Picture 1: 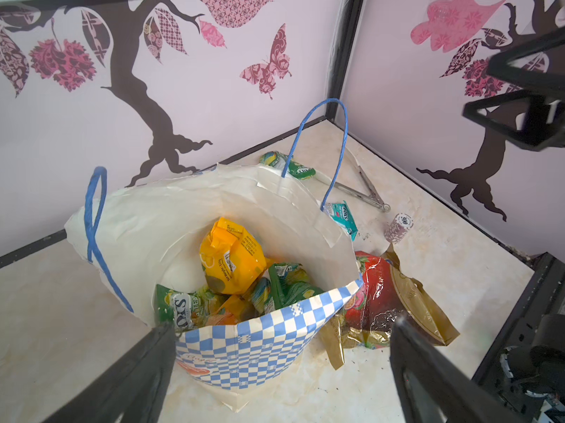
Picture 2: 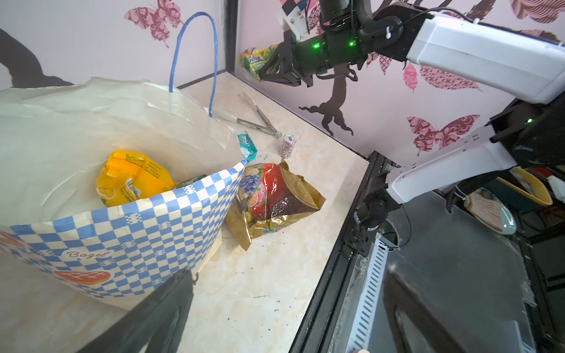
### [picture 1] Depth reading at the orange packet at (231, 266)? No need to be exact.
431 mm

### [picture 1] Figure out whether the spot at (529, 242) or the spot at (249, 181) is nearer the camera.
the spot at (249, 181)

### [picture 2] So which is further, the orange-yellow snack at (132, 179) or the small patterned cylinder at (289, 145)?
the small patterned cylinder

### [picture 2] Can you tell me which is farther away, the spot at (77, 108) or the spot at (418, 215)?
the spot at (418, 215)

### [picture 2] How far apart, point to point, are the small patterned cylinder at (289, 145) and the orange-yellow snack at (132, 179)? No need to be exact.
394 mm

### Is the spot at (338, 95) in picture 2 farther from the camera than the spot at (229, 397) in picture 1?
yes

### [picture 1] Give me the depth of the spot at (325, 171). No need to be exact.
727 mm

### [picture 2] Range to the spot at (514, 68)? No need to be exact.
253 mm

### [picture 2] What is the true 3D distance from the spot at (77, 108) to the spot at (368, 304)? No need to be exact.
636 mm

